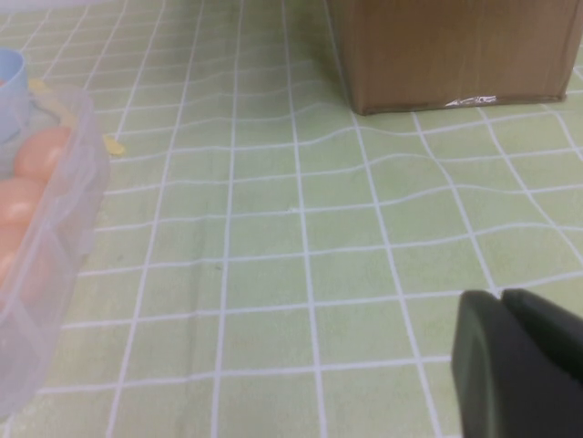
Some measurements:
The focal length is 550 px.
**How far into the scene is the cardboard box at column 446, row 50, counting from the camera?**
38.4 cm

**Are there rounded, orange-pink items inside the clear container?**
Yes, several rounded orange-pink items are inside it.

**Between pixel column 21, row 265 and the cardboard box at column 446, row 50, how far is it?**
30.1 cm

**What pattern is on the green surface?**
It has a grid of pale, slightly wavy lines forming squares.

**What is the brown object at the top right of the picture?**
A cardboard box

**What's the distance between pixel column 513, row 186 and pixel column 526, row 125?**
7.1 cm

